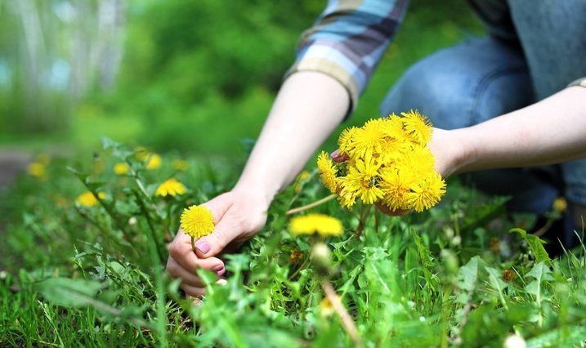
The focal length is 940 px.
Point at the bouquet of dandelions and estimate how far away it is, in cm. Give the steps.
Position in the image: (386, 164)
Edges: (319, 167), (433, 162)
Apparent size = sqrt((433 - 319)^2 + (167 - 162)^2) = 114 px
True size ≈ 12.5 cm
Depth = focal length * true size / apparent size = 940 * 12.5 / 114 = 103.1 cm
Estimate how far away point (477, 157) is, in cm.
112.3
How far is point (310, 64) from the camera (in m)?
1.40
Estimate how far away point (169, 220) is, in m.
1.34
